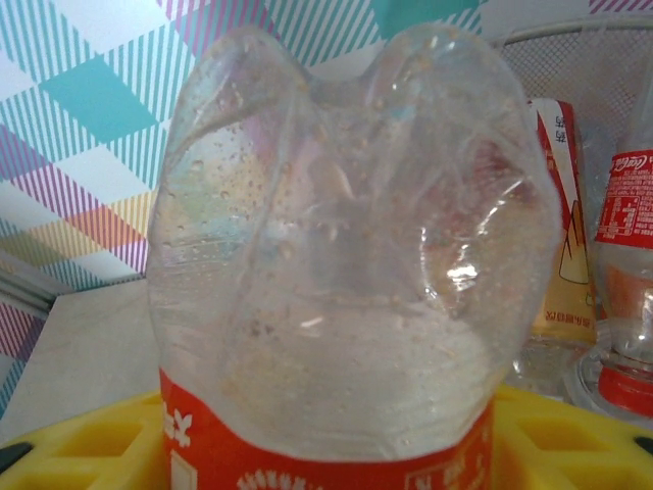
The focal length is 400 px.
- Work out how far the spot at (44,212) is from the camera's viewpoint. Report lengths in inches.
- I'd say 23 inches.
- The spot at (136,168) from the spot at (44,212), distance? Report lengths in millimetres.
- 199 millimetres or so.
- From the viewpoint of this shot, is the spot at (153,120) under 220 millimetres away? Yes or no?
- No.
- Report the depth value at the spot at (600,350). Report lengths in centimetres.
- I'd say 21 centimetres.
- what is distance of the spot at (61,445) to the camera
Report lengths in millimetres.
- It's about 63 millimetres away.
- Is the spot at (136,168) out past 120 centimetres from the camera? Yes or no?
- No.
